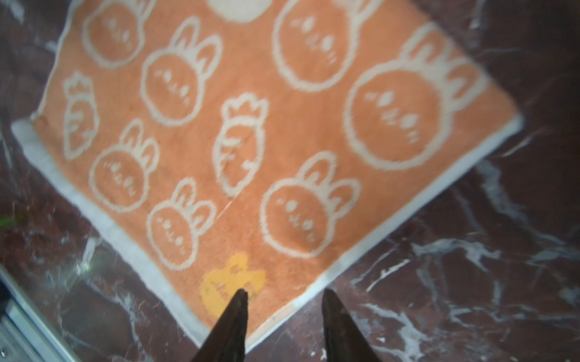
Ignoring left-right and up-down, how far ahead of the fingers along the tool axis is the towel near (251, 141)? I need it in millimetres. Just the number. 72
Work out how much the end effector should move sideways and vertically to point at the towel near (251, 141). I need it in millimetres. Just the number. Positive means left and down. [+19, -49]
